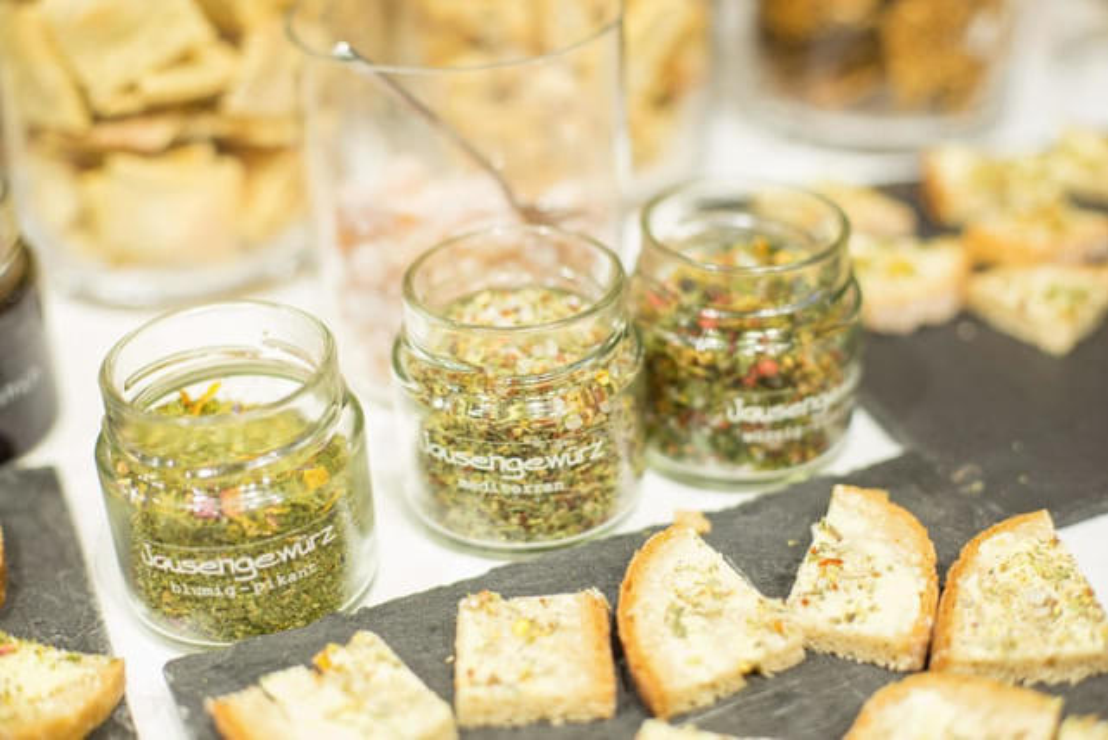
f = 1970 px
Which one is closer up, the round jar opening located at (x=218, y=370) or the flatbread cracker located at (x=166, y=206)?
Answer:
The round jar opening
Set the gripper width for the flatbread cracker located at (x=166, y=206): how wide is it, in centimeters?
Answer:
4.7 centimeters
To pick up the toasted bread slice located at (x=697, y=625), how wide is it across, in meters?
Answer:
0.038 meters
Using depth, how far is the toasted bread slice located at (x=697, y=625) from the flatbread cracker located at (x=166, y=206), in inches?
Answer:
9.2 inches
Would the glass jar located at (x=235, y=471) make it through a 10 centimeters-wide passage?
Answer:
Yep
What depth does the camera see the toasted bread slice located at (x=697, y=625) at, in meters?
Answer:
0.478 meters
